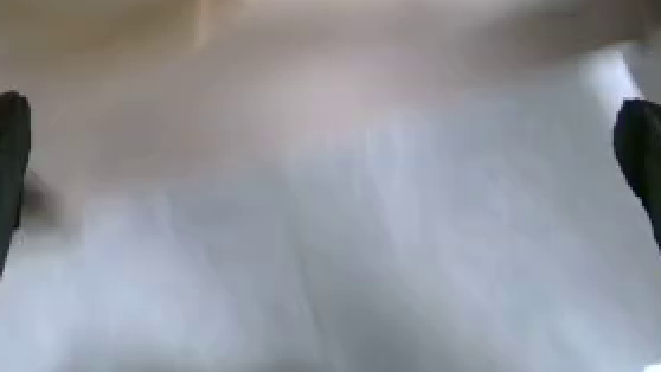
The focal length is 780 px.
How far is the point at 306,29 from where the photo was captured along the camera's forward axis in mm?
238

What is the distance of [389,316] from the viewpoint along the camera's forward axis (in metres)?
0.634

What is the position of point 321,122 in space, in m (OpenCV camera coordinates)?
(-0.007, -0.046, 0.549)

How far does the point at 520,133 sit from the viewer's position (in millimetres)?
612

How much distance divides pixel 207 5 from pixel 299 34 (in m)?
0.034

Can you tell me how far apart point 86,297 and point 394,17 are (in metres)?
0.524

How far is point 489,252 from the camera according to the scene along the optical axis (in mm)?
619

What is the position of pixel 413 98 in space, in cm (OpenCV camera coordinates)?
(5.7, -6.1, 54.1)

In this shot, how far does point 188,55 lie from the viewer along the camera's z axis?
24.7 centimetres

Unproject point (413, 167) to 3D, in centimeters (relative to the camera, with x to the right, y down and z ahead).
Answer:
(6.5, -1.6, 62.7)

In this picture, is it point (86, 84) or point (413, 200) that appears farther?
point (413, 200)

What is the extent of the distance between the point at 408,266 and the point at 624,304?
161mm

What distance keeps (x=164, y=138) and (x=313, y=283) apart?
177 mm

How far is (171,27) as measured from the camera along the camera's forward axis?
0.822 feet

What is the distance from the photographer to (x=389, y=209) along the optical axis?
631 mm

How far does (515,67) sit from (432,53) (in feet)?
0.181

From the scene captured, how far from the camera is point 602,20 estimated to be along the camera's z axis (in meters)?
0.500

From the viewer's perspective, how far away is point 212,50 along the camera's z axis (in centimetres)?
24.5

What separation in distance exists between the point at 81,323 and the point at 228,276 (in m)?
0.143
